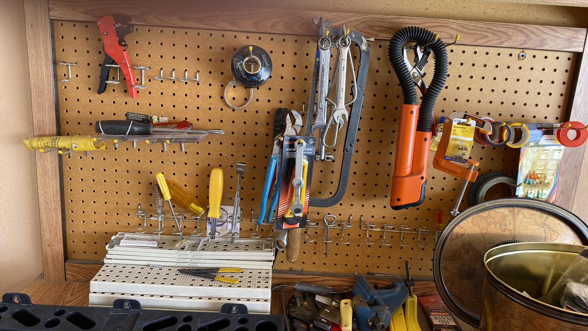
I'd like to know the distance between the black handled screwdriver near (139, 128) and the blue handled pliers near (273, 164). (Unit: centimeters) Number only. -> 28.5
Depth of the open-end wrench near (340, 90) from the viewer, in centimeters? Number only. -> 83.2
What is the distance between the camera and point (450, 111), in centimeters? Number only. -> 90.7
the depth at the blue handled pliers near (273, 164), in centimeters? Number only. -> 85.1
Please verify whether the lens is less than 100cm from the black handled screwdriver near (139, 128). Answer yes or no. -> Yes.
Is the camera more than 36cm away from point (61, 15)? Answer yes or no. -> Yes.
